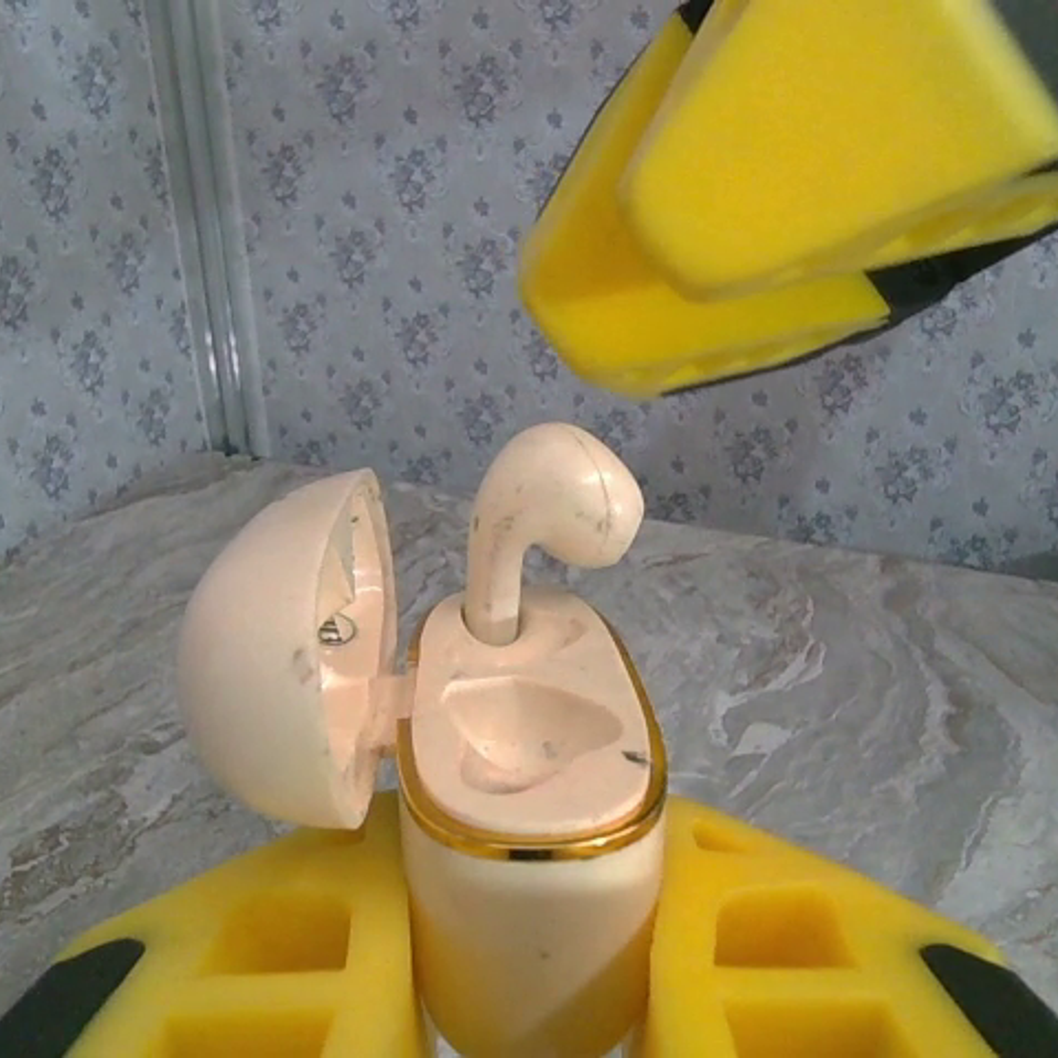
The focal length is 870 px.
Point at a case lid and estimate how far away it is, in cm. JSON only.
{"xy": [287, 651], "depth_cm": 7.0}
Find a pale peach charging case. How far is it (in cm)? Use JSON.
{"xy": [516, 721], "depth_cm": 7.8}
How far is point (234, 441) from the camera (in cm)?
83.1
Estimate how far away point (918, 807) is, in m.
0.395
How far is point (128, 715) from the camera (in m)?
0.446
